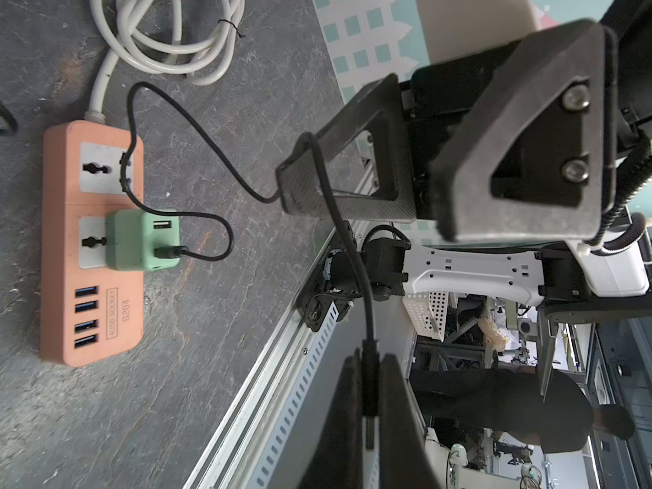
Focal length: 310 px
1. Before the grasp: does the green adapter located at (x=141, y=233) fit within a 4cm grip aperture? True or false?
false
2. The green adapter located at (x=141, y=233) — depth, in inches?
approx. 8.1in
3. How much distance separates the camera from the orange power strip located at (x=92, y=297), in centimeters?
approx. 21.5cm
